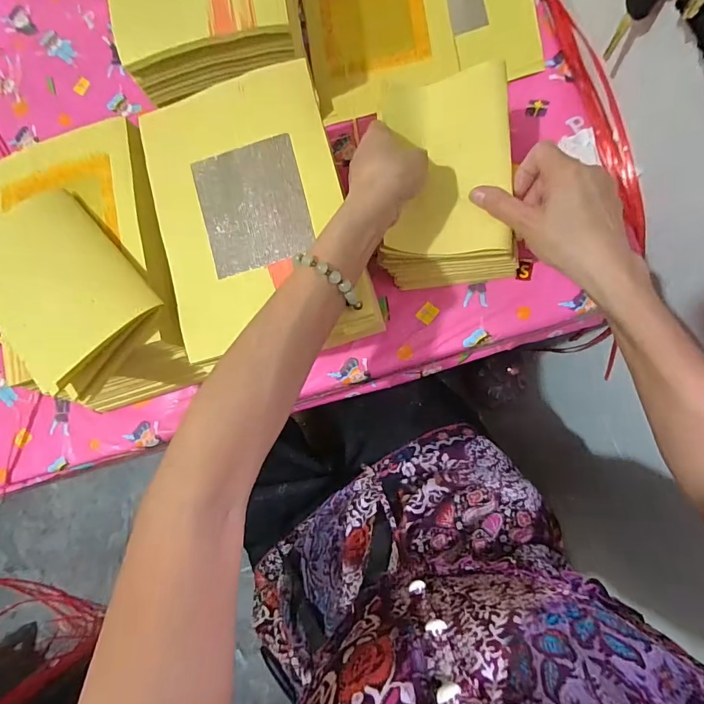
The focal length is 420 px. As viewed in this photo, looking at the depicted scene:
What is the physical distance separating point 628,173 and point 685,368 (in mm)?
223

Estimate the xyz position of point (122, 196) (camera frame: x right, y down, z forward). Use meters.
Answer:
(-0.207, -0.141, 0.377)

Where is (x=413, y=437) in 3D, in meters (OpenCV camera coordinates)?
(0.085, 0.118, 0.573)

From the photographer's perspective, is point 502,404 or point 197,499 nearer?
point 197,499

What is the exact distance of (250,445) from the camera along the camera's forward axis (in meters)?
0.250

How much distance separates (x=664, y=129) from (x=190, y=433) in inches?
18.04

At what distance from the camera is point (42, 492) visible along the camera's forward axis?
1298 millimetres

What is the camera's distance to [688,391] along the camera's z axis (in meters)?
0.300

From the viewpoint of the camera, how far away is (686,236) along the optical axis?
14.64 inches

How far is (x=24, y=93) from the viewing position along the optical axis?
54.1 cm

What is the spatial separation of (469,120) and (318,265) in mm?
219

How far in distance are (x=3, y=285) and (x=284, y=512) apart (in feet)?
1.446

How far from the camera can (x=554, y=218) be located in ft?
1.033

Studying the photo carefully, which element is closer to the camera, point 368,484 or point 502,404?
point 368,484

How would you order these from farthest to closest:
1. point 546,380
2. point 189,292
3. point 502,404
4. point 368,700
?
point 502,404 → point 546,380 → point 189,292 → point 368,700

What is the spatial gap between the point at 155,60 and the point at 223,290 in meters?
0.228

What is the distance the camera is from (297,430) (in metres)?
0.758

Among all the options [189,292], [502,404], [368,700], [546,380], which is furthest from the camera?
[502,404]

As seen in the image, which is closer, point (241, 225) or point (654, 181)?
point (241, 225)

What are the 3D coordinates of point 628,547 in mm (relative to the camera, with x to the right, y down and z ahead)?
(628, 443, 945)

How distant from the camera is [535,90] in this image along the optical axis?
446 millimetres

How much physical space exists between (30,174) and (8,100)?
0.255m

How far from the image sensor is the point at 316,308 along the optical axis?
0.917ft
